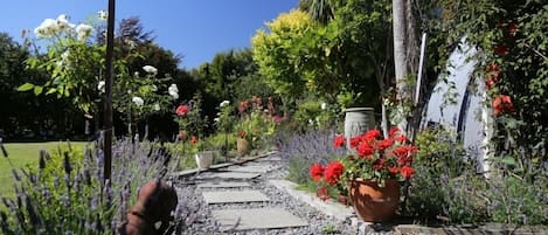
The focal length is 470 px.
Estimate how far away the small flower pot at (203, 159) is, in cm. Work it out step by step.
Endpoints: (195, 158), (213, 158)
True span ≈ 28.6 cm
Span in the image = 213 - 195 = 18 px
Distance = focal length × true span / span in the image = 470 × 28.6 / 18 = 746.8 cm
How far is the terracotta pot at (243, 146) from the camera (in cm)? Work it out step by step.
Endpoints: (242, 137), (242, 155)
True span ≈ 35.0 cm
Span in the image = 155 - 137 = 18 px
Distance = focal length × true span / span in the image = 470 × 35.0 / 18 = 913.9 cm
